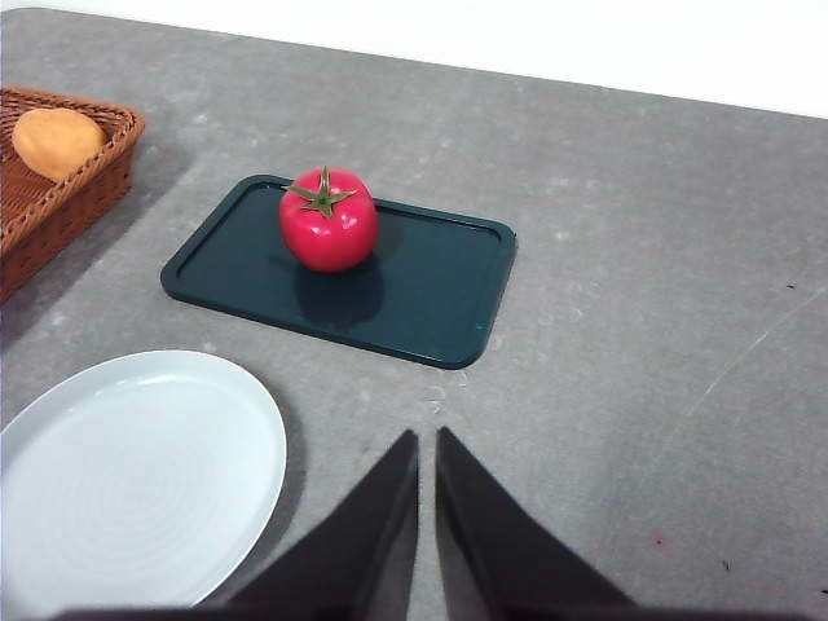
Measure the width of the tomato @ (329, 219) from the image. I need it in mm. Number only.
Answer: 73
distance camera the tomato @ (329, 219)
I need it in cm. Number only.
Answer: 43.4
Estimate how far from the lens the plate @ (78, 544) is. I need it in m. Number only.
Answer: 0.331
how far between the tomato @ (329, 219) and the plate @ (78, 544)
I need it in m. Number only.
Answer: 0.257
